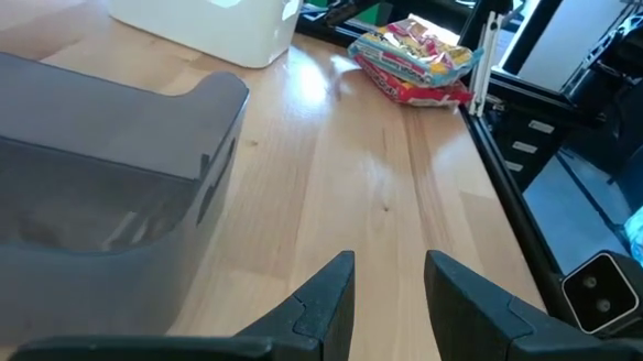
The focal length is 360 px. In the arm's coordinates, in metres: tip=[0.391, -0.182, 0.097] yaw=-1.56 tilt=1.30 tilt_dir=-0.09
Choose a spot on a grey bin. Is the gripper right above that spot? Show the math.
Grey bin: pixel (118, 152)
Going straight down, the gripper lands: below the picture
Gap right in the picture ≈ -0.146 m
Gap up in the picture ≈ 0.127 m
Picture right, in the arm's axes = (cos(yaw), sin(yaw)) = (cos(-1.56), sin(-1.56)) = (0.011, -1.000)
Picture up, in the arm's axes = (-sin(yaw), cos(yaw)) = (1.000, 0.011)
Move = gap right × picture right + gap up × picture up = -0.146 × (0.011, -1.000) + 0.127 × (1.000, 0.011) = (0.125, 0.147) m
Goal = tip + move = (0.391, -0.182) + (0.125, 0.147) = (0.516, -0.035) m
Distance to move = √(0.125² + 0.147²) = 0.193 m
Lined up (within 0.02 m)? 0.193 ≥ 0.02, so no
